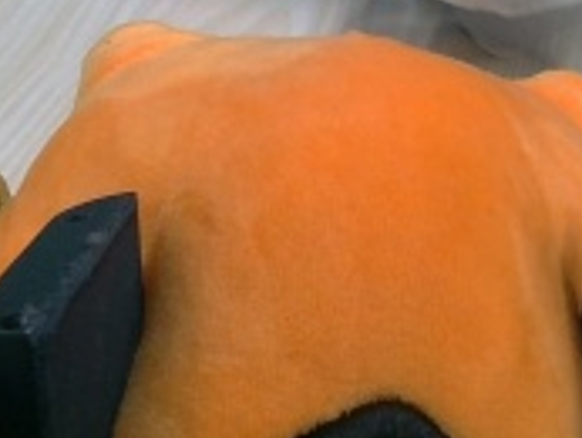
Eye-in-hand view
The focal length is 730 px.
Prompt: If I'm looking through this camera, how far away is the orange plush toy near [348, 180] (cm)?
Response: Roughly 9.6 cm.

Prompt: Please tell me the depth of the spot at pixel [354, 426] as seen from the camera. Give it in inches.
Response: I'd say 3.4 in.

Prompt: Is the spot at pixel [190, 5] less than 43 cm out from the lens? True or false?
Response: true

